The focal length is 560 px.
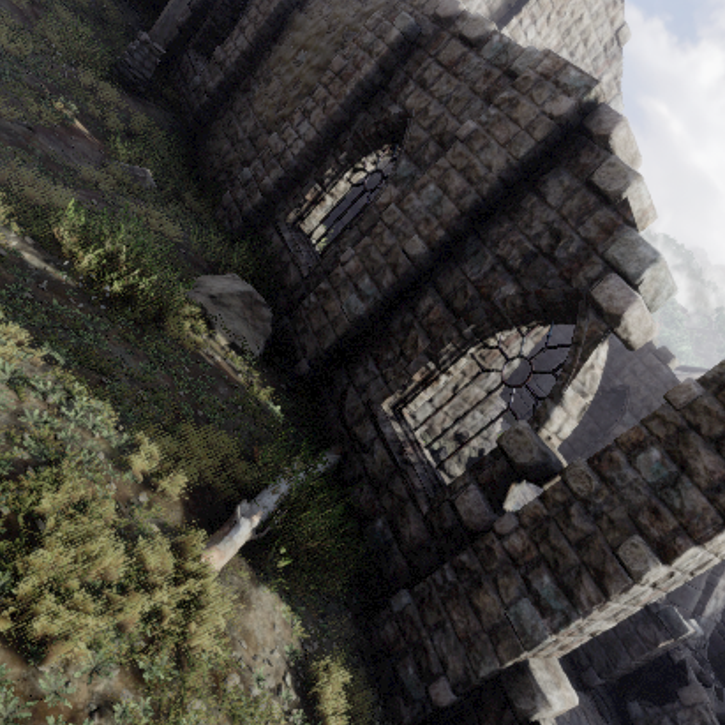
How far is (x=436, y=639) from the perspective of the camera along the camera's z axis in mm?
6213

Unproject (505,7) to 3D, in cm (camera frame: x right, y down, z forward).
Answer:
(412, -998, 1729)

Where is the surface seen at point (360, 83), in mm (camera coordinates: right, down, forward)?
(-12, -5242, 11491)

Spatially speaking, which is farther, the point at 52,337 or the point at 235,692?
the point at 52,337

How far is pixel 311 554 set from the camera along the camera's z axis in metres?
6.21

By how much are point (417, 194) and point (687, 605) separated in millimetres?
15213

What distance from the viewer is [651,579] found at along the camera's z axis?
5.26m

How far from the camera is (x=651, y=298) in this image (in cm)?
702

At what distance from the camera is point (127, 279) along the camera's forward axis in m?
7.62

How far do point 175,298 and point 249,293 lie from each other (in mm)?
1309

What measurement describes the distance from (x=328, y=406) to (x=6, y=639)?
5.96m

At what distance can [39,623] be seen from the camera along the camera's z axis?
3.63 metres

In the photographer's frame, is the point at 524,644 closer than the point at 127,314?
Yes

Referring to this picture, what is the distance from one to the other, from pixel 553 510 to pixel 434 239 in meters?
4.42

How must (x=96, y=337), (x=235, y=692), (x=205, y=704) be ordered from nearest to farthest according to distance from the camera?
(x=205, y=704) < (x=235, y=692) < (x=96, y=337)

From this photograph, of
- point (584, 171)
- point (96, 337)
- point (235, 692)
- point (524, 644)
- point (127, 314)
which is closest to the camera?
point (235, 692)

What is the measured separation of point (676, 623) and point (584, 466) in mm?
5200

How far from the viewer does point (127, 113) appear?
13953 millimetres

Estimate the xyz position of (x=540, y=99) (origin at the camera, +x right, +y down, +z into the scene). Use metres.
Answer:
(2.51, -3.61, 8.30)

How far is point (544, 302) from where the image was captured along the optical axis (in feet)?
24.5

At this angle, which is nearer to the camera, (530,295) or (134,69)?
(530,295)

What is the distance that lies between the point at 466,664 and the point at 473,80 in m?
8.91

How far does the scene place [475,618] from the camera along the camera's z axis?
6.03 metres
